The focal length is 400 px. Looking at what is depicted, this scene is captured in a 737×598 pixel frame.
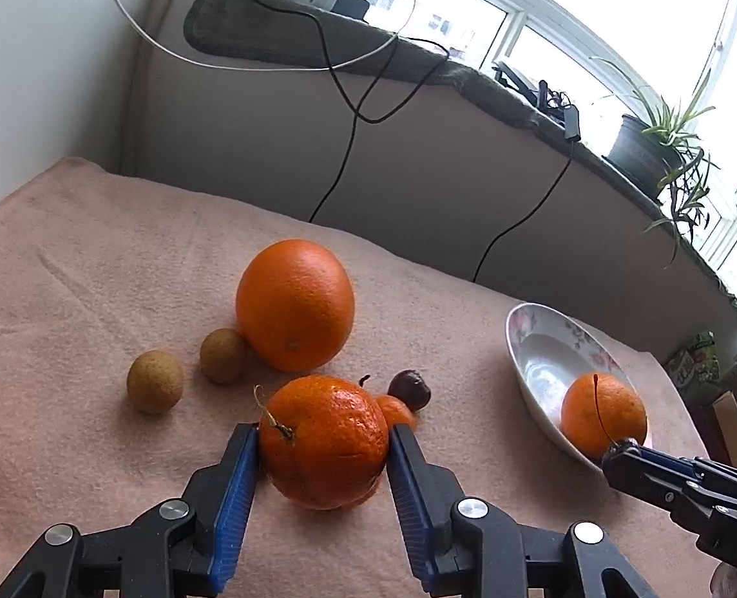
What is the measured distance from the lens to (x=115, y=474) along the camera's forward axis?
12.3 cm

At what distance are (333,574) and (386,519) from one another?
40 millimetres

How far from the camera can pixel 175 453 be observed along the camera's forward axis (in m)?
0.145

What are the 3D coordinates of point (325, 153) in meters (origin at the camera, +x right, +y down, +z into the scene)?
(-0.046, -0.170, 0.438)

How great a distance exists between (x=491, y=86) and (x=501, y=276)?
0.903 ft

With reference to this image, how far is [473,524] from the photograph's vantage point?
69 mm

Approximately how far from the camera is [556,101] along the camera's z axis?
1.758ft

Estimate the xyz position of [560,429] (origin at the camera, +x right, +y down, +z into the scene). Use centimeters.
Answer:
(14.5, 9.3, 25.8)

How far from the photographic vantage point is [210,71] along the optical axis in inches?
14.44

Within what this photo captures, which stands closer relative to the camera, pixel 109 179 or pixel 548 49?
pixel 109 179

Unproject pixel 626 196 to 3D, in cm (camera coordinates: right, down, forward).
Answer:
(40.8, -16.8, 51.3)

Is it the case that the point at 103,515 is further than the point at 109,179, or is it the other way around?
the point at 109,179

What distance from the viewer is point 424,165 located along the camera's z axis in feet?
1.505

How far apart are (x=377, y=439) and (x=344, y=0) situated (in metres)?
0.493

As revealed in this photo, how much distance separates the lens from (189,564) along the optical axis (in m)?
0.055

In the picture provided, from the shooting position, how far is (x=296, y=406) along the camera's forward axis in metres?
0.102

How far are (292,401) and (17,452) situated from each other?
0.125m

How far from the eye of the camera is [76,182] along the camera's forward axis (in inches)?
9.96

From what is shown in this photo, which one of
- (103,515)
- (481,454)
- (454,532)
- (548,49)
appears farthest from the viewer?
(548,49)

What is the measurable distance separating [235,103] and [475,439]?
16.16 inches

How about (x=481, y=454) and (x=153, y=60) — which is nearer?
(x=481, y=454)

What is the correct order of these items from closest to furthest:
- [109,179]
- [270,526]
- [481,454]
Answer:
[270,526], [481,454], [109,179]

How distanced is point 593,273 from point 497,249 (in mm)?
204
